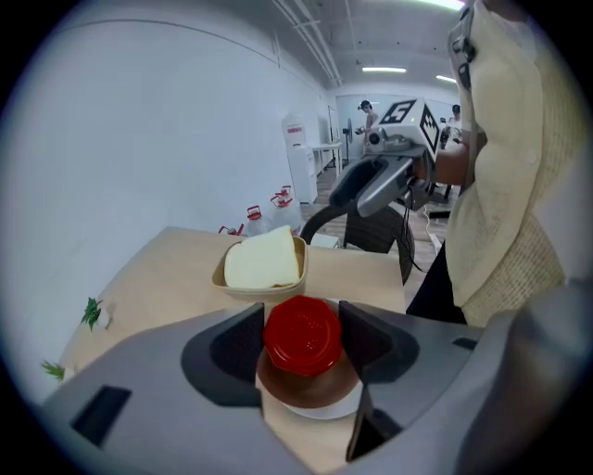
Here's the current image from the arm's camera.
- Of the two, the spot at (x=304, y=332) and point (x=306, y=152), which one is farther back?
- Point (x=306, y=152).
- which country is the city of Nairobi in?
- Kenya
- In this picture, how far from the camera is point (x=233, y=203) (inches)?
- Around 43.4 in.
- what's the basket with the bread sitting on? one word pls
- Table
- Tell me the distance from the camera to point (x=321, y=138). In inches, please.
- Around 126.7 in.
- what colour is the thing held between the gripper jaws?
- Bright red
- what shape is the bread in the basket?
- It's a roughly square slice with slightly rounded corners.
